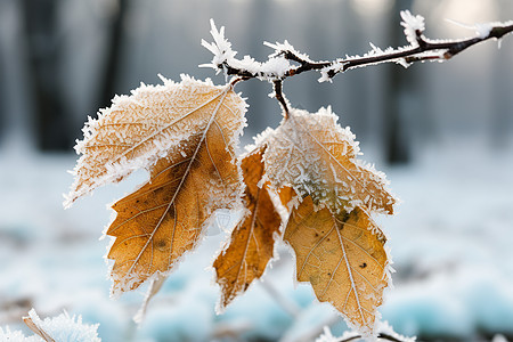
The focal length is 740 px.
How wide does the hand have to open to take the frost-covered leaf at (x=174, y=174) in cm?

~4.7 cm.

